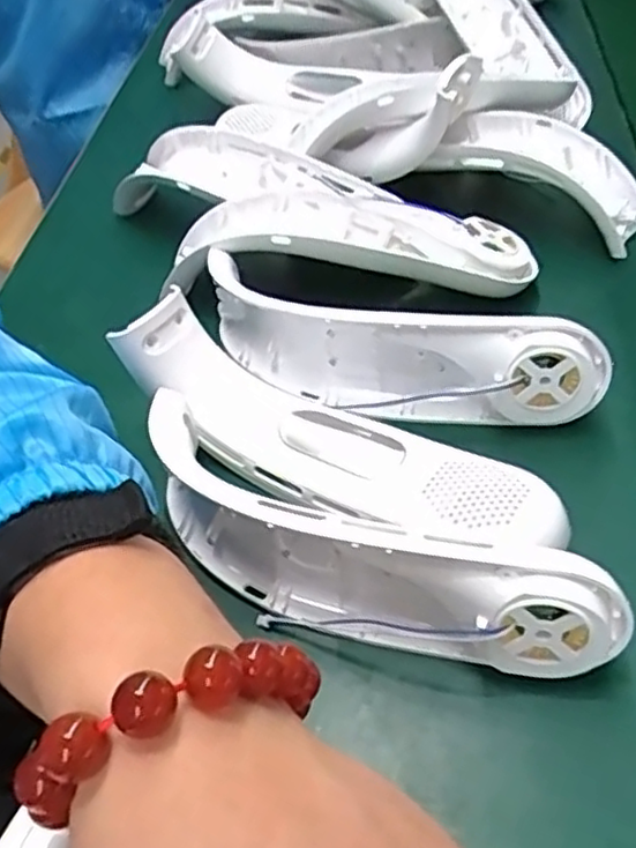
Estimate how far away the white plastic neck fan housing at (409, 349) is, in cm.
35.0
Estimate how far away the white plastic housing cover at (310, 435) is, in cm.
31.4
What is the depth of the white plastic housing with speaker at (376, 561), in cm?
27.2
